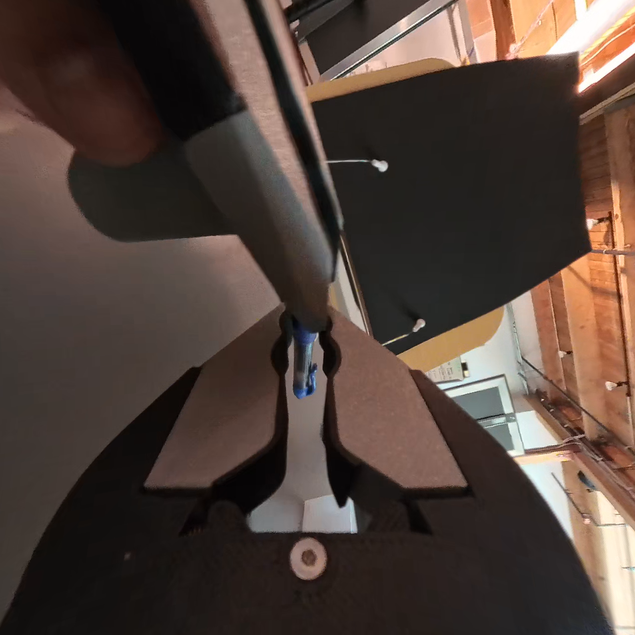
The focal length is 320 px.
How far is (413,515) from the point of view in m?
0.060

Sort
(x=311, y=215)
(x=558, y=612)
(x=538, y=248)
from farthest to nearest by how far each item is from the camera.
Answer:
1. (x=538, y=248)
2. (x=311, y=215)
3. (x=558, y=612)

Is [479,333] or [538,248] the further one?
[538,248]

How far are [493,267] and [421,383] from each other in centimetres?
41.3

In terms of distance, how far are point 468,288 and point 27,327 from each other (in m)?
0.434

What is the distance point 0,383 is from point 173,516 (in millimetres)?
104

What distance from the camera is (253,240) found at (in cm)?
7.8

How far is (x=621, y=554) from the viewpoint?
4803mm

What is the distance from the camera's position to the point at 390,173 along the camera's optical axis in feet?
1.209

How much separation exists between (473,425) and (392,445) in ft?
0.071

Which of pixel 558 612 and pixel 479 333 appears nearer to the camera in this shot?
pixel 558 612

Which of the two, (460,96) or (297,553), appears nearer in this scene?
(297,553)

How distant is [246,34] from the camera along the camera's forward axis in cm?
6.8

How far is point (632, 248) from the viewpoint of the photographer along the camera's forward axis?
3500 mm

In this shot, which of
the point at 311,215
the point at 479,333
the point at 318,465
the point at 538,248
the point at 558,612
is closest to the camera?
the point at 558,612

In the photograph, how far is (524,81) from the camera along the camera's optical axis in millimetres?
437

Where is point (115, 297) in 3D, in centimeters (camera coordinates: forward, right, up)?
(17.0, -10.9, 1.0)

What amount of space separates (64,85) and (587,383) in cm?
654.2

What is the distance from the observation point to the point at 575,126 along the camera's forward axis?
504mm

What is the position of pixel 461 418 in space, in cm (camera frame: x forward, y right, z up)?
(8.0, 3.5, -2.5)

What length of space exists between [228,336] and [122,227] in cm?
18.6

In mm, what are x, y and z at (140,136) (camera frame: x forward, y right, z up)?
(67, -37, 37)

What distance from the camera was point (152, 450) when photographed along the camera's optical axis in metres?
0.068
